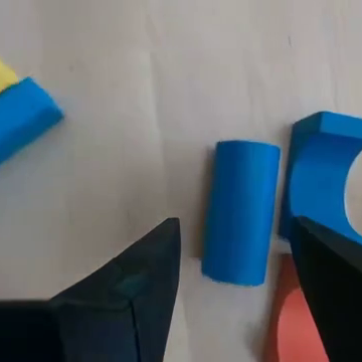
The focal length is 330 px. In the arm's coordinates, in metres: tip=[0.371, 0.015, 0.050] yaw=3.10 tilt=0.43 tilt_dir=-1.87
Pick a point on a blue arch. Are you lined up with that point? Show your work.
Blue arch: at (325, 175)
Going straight down, the gripper lands at: (217, 229)
Offset right in the picture ≈ 0.055 m
Offset up in the picture ≈ 0.024 m
Picture right, in the arm's axes = (cos(yaw), sin(yaw)) = (cos(3.10), sin(3.10)) = (-0.999, 0.042)
Picture up, in the arm's axes = (-sin(yaw), cos(yaw)) = (-0.042, -0.999)
Move = offset right × picture right + offset up × picture up = 0.055 × (-0.999, 0.042) + 0.024 × (-0.042, -0.999) = (-0.056, -0.022) m
New position = tip + move = (0.371, 0.015) + (-0.056, -0.022) = (0.315, -0.007) m
Distance to move = √((-0.056)² + (-0.022)²) = 0.060 m
Lined up (within 0.02 m)? 0.060 ≥ 0.02, so no
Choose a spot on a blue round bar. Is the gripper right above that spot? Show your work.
Blue round bar: at (241, 212)
Going straight down, the gripper lands at: (217, 229)
Offset right in the picture ≈ 0.010 m
Offset up in the picture ≈ 0.007 m
Picture right, in the arm's axes = (cos(yaw), sin(yaw)) = (cos(3.10), sin(3.10)) = (-0.999, 0.042)
Picture up, in the arm's axes = (-sin(yaw), cos(yaw)) = (-0.042, -0.999)
Move = offset right × picture right + offset up × picture up = 0.010 × (-0.999, 0.042) + 0.007 × (-0.042, -0.999) = (-0.010, -0.007) m
New position = tip + move = (0.371, 0.015) + (-0.010, -0.007) = (0.361, 0.008) m
Distance to move = √((-0.010)² + (-0.007)²) = 0.012 m
Lined up (within 0.02 m)? 0.012 < 0.02, so yes
